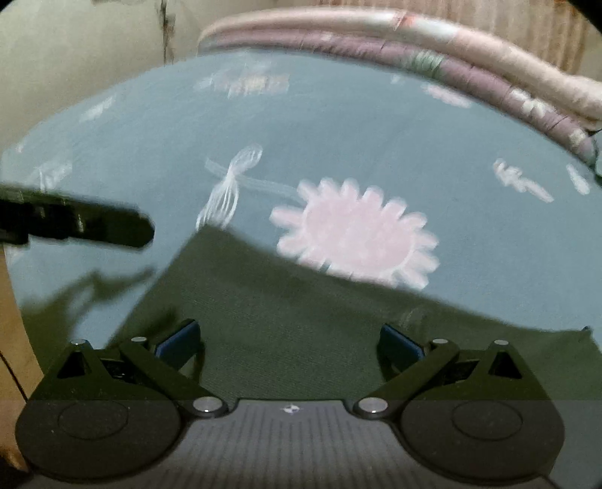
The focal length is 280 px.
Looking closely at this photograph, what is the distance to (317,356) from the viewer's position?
0.522ft

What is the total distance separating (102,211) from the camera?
0.100 meters

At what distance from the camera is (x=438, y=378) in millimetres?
68

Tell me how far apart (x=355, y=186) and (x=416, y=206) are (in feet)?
0.217

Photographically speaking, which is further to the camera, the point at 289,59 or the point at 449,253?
the point at 289,59

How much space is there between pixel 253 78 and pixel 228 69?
0.543 ft

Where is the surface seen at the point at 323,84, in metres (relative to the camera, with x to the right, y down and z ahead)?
(0.066, -0.373, 0.513)

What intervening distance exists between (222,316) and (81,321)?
0.414 feet

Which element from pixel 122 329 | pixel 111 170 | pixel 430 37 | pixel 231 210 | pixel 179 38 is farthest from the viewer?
pixel 179 38

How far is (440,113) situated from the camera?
44.3 cm

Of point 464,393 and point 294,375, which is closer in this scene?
point 464,393

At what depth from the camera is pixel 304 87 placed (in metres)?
0.493

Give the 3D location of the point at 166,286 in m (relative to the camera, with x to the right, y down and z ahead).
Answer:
(-0.093, 0.020, 0.194)

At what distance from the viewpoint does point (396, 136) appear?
35.8 centimetres

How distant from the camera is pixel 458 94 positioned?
1.853ft

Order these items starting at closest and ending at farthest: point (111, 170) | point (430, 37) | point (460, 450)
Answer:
1. point (460, 450)
2. point (111, 170)
3. point (430, 37)

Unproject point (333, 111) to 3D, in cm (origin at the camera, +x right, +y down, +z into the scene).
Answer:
(6.7, -24.0, 40.8)

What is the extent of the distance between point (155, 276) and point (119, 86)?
940 millimetres

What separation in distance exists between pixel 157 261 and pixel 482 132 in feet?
1.883

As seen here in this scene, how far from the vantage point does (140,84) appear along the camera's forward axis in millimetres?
659

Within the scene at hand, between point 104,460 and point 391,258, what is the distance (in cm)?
21.9

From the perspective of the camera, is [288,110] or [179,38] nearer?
[288,110]

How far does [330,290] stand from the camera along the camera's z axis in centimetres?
18.9
